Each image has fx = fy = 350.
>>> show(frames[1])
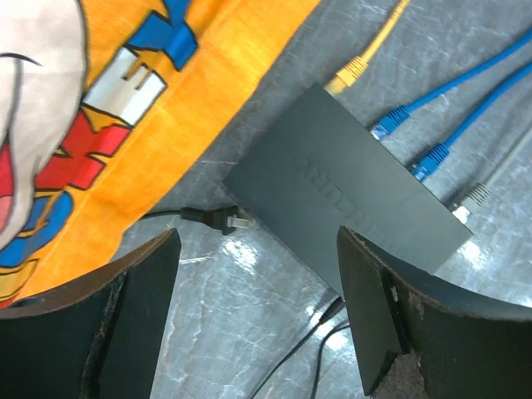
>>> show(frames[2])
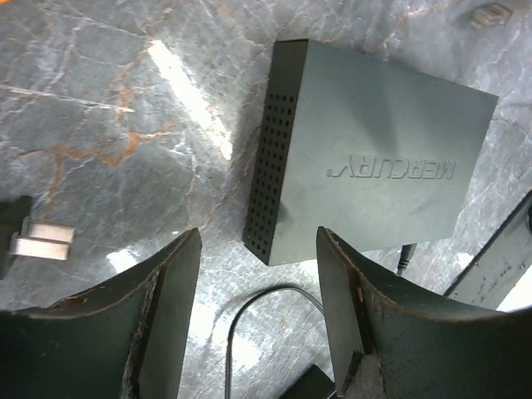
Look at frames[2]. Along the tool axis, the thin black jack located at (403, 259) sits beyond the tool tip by 1.9 inches.
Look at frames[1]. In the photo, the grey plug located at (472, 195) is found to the right of the gripper.
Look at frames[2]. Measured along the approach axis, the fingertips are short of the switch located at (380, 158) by 1.8 inches.
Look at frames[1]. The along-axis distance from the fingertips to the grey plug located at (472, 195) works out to 3.1 inches.
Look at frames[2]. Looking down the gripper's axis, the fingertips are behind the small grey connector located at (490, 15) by 6.1 inches.
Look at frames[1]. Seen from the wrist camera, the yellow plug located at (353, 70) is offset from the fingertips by 2.7 inches to the right.
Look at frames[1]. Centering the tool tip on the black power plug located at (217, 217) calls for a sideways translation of 1.2 inches to the left.
